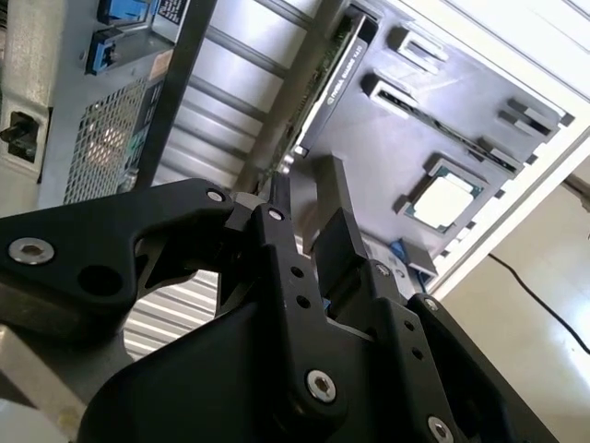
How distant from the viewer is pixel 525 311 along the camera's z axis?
160.1 cm

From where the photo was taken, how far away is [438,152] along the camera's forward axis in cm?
31.3

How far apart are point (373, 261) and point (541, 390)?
2372 millimetres

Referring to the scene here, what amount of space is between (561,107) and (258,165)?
0.258 metres

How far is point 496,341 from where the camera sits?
1701 mm

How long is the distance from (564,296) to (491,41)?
170.7 cm

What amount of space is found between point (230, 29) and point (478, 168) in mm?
236

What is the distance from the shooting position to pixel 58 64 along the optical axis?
0.125 metres

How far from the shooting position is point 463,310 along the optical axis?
1595mm

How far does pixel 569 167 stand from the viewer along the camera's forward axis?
1.070ft

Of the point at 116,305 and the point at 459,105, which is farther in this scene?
the point at 459,105

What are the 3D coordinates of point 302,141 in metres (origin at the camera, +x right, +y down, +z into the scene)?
(0.006, -0.051, 0.234)

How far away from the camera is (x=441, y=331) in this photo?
103 mm

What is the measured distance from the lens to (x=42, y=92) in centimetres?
12.9

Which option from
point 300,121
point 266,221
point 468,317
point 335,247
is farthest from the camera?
point 468,317

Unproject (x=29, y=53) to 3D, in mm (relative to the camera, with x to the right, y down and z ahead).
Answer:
(-89, -57, 122)

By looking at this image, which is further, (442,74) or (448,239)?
(448,239)

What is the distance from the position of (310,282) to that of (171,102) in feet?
0.791

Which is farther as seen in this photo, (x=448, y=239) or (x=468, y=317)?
(x=468, y=317)

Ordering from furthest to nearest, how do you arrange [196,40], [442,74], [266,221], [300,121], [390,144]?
[390,144], [442,74], [196,40], [300,121], [266,221]

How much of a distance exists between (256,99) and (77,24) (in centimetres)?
18.1

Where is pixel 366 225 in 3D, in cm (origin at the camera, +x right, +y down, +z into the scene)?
(7.0, 0.5, 35.2)

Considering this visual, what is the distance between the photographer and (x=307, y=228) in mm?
337
